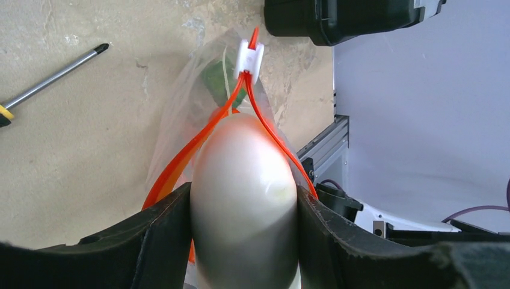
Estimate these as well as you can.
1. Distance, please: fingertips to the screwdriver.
about 20.1 cm
